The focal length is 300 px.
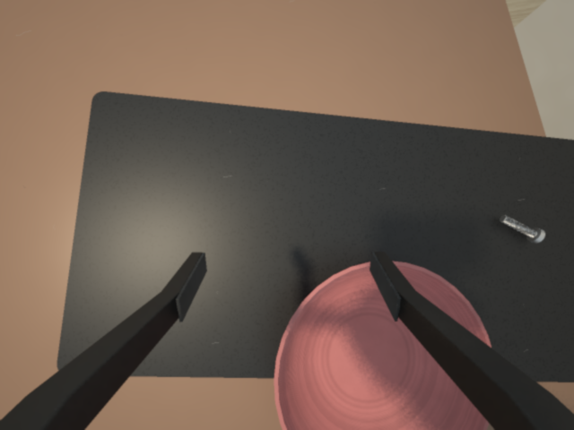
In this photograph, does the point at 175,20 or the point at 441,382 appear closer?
the point at 441,382

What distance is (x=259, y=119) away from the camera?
0.289 m

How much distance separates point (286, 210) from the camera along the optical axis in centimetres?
28.3

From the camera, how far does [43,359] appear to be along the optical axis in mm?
249

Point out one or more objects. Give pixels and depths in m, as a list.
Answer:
- bolt (529, 232): 0.295 m
- bowl (369, 360): 0.273 m

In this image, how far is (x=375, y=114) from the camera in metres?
0.303

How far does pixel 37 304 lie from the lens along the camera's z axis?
9.94 inches

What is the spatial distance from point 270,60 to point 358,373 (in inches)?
12.17

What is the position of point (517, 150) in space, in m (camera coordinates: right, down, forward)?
(0.244, -0.068, 0.315)

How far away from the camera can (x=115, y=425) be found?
25.0 cm

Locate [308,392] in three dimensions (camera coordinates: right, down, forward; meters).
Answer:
(0.019, 0.152, 0.256)

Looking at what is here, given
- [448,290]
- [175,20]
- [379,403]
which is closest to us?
[448,290]

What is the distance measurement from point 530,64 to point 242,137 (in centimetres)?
62.9

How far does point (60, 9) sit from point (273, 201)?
26.9cm

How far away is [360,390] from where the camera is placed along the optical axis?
0.883 feet

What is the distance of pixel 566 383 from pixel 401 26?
15.72 inches

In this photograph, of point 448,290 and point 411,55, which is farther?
point 411,55

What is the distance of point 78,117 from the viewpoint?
272 millimetres
